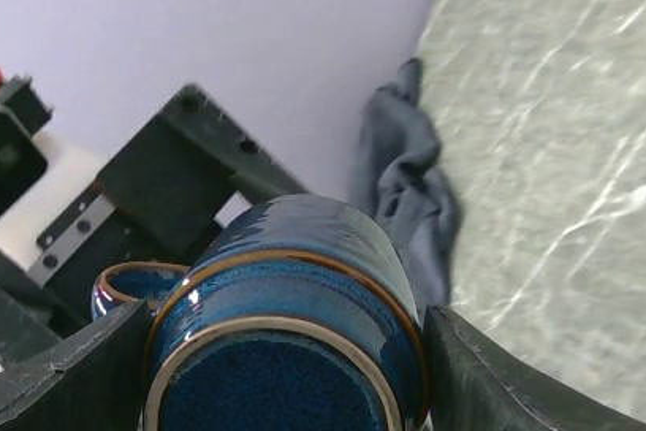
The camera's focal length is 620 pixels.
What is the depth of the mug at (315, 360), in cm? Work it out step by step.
True size ≈ 5.7 cm
Endpoints: (144, 426), (419, 321)
Size in the image = √((419 − 144)² + (426 − 321)²) = 294 px
Depth = focal length × true size / size in the image = 620 × 5.7 / 294 = 12.0 cm
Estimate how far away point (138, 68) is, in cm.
71.5
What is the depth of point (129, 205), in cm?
26.0
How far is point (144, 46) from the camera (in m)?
0.708
